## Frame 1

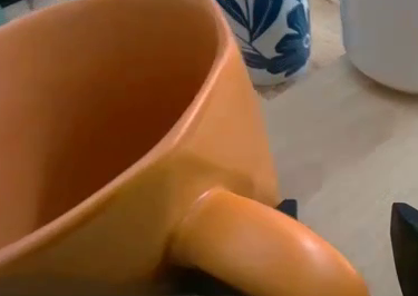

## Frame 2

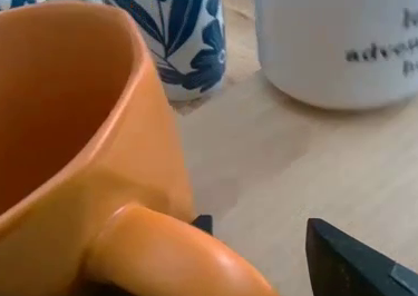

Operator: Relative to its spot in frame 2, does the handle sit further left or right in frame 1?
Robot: right
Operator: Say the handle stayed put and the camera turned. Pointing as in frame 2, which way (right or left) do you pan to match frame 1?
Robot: left
